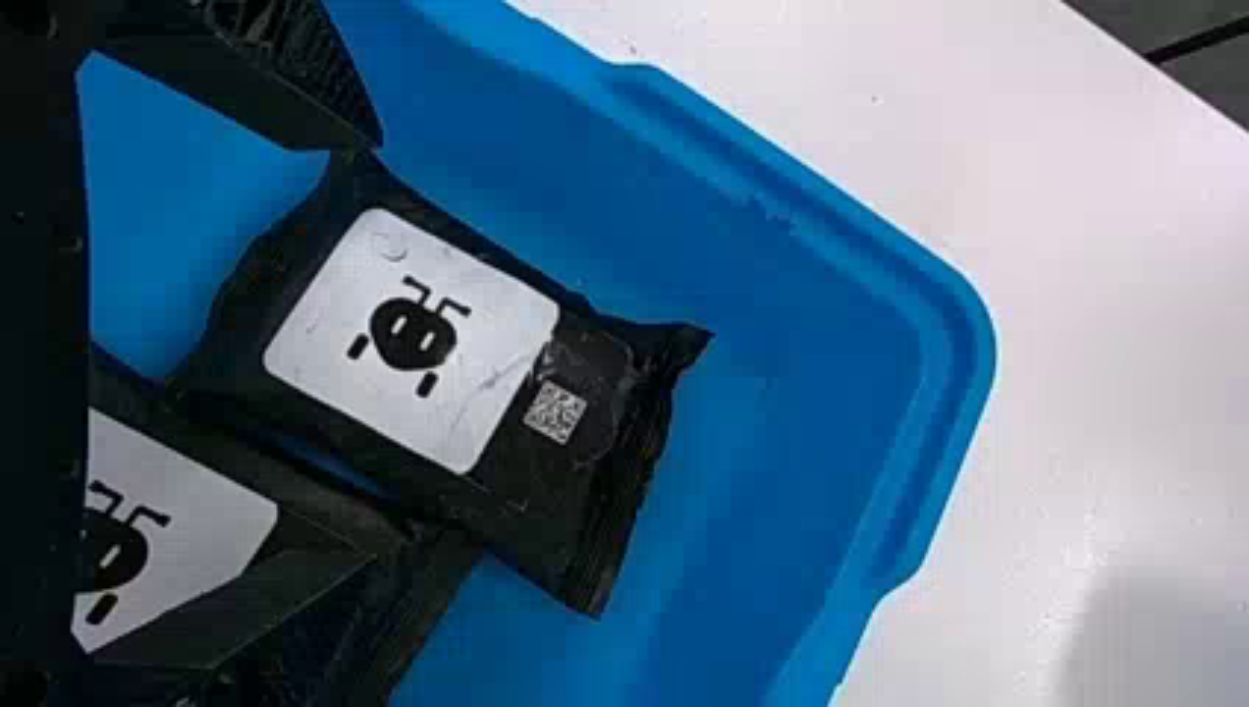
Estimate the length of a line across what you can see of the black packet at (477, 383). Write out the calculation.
Physical size ≈ 13.6 cm
Opposite edges: (243, 263), (651, 473)
Size in pixels = sqrt((651 - 243)^2 + (473 - 263)^2) = 459 px
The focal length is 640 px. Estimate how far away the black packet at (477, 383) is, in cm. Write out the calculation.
Depth = focal length * physical size / size in pixels = 640 * 13.6 / 459 = 19.0 cm
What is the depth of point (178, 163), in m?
0.20
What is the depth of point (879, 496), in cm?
16.1
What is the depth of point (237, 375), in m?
0.18
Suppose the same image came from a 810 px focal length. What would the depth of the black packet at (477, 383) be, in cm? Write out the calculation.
Depth = focal length * physical size / size in pixels = 810 * 13.6 / 459 = 24.0 cm
